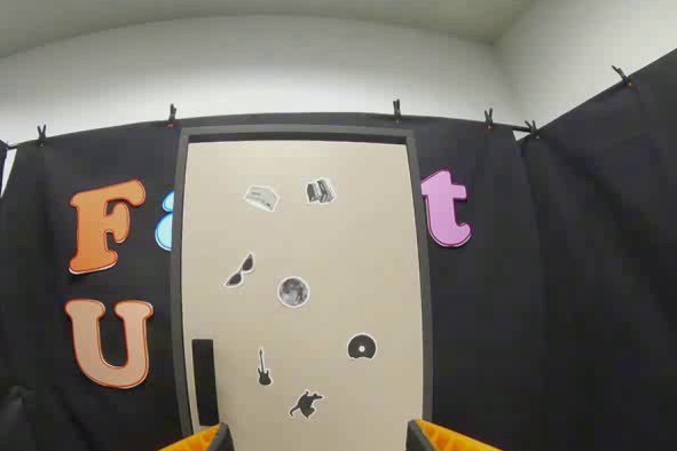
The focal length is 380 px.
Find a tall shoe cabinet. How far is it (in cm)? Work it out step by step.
Location: (305, 338)
Edge pixels: (180, 337), (430, 337)
Size in the image = 430 - 180 = 250 px
Physical size ≈ 36.0 cm
Distance from the camera = focal length · physical size / size in the image = 380 · 36.0 / 250 = 54.7 cm
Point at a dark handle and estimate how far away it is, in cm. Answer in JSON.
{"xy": [204, 380], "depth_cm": 46.8}
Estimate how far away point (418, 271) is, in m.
0.542
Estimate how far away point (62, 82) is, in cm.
130.2
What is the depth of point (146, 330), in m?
0.949
